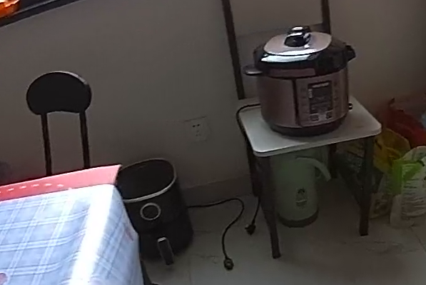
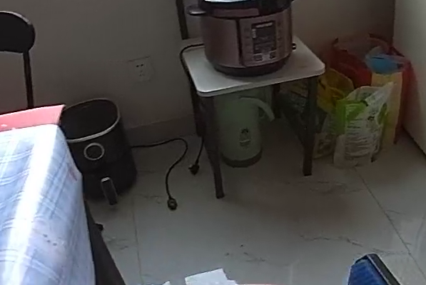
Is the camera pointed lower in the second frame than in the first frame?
yes
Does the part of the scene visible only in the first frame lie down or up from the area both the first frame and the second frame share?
up
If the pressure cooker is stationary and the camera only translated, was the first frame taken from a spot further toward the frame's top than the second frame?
yes
